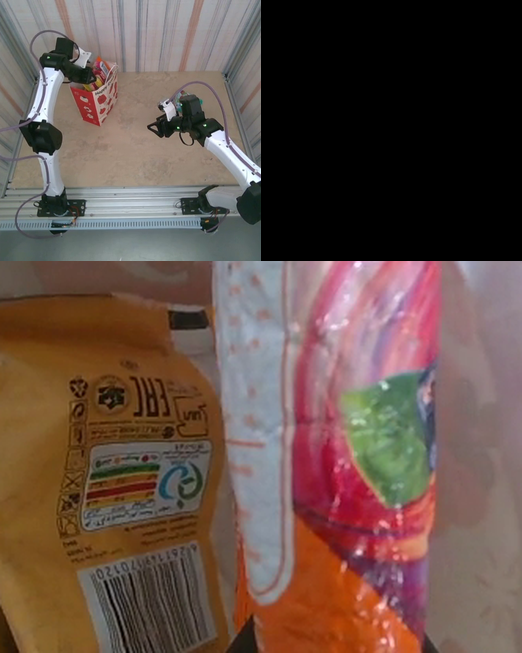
Depth of the spot at pixel column 164, row 549 from the viewer? Give it in millimeters. 171
Work out how far the glossy packet near column 344, row 357 is from the camera's viewpoint. Give it in millimeters. 53
Please report the distance between the lens and the spot at pixel column 82, row 535. Give it in millimeters. 162
So how far away from us is the spot at pixel column 161, row 449 in this picture? Give it in millimeters. 171
Is the spot at pixel column 141, row 511 located more distant from the camera compared to the spot at pixel column 263, row 282? Yes
